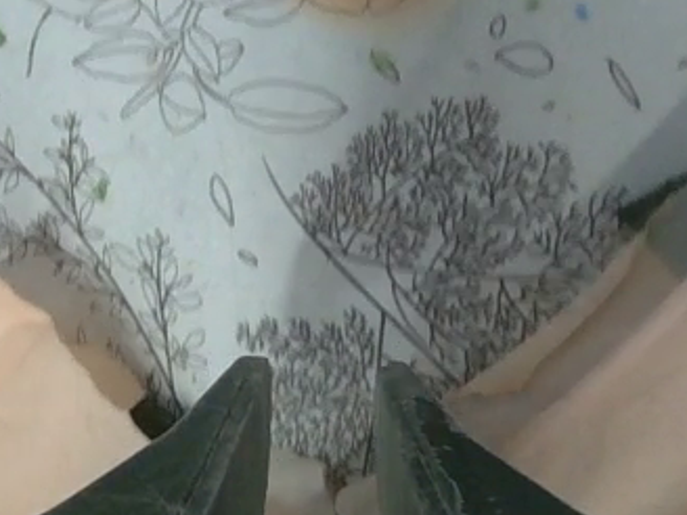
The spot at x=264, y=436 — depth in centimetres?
14.2

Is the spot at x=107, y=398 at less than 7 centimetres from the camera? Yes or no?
no

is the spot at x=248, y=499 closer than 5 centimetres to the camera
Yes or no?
no

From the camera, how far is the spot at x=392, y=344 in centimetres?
16.0

